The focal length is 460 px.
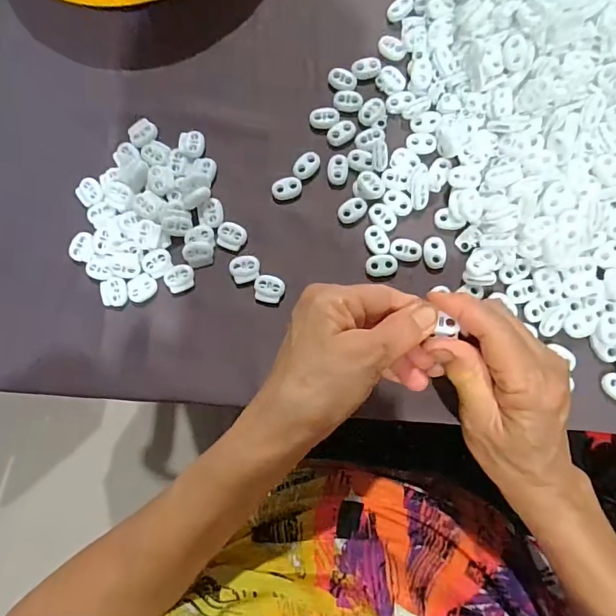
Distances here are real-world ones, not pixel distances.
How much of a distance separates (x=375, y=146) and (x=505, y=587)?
1.012 ft

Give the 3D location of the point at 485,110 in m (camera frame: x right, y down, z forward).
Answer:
(0.125, -0.139, 0.322)

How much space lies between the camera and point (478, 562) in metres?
0.30

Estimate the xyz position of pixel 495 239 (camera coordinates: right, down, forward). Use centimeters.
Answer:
(12.7, -4.7, 31.1)

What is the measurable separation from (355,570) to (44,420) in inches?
33.44

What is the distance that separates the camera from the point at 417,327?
24.5cm

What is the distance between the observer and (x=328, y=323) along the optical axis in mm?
226

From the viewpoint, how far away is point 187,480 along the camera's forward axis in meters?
0.23

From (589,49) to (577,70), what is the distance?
2.1cm

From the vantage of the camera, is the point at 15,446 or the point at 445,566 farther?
the point at 15,446

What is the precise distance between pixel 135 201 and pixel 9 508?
865mm

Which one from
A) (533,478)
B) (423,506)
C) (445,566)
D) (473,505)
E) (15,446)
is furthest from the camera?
(15,446)

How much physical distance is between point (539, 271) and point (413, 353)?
11.7cm

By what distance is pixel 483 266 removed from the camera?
0.31m

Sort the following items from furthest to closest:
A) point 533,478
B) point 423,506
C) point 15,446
point 15,446 > point 423,506 > point 533,478

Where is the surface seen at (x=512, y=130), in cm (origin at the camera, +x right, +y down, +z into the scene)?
(14.1, -12.1, 31.4)

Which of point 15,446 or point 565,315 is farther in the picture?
point 15,446

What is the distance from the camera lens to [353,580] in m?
0.27

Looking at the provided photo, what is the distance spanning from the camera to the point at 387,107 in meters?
0.34

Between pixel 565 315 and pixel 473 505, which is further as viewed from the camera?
pixel 473 505

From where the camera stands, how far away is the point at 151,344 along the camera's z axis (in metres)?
0.34

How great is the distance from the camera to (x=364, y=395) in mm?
219

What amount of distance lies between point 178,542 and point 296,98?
312mm
